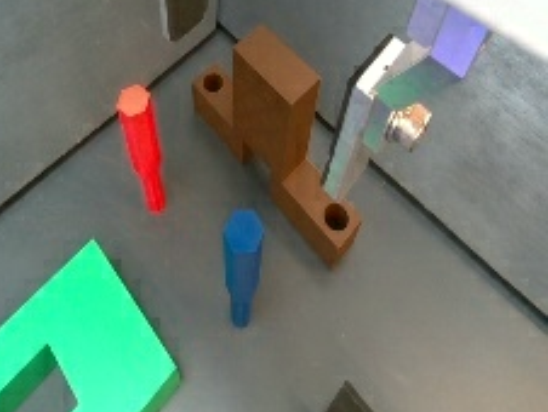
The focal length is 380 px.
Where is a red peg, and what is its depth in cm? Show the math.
Location: (141, 144)
Edge pixels: (130, 85), (156, 211)
Size in the image = √((156 - 130)² + (211 - 85)²) = 129 px
Actual size ≈ 9.6 cm
Depth = focal length · actual size / size in the image = 380 · 9.6 / 129 = 28.3 cm
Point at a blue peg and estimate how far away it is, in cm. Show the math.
Location: (243, 265)
Edge pixels: (226, 267), (260, 267)
Size in the image = 260 - 226 = 34 px
Actual size ≈ 2.0 cm
Depth = focal length · actual size / size in the image = 380 · 2.0 / 34 = 22.4 cm
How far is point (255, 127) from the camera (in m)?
0.306
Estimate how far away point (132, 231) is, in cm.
32.4
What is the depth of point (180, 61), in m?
0.416
